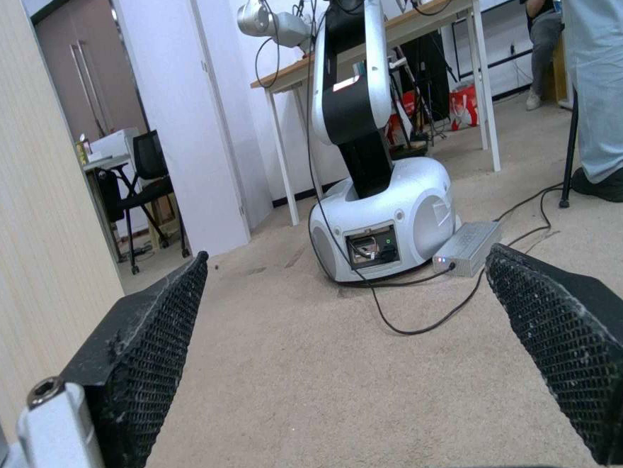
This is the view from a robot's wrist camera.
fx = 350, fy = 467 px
Which object lies further away from the lens, the grey power box @ (469, 246) or the point at (493, 215)?
The point at (493, 215), by depth.
Is the point at (454, 8) nearer the camera than the point at (340, 337), or is it the reverse?
That's the point at (340, 337).
Determine whether the point at (270, 411) is located at a distance greater than 0.5 meters from the camera.
yes
camera to the point at (243, 70) distance pls
[m] A rough figure will do.
The depth is 2.4 meters.
Give the depth of the point at (532, 56) relative to the camera. [m] A rough figure will do.
Around 2.5 meters.
In three-dimensional space, how far apart are the point at (270, 411) and the grey power box @ (469, 246) (m)? A rough figure will do.
My estimate is 0.7 meters.
At what distance from the camera does the point at (432, 142) appear (m)? A rough figure will do.
2.6 meters or so.
Estimate the distance that separates the point at (532, 56) and the point at (340, 337). [m] A rough figure will do.
Looks like 2.5 meters.
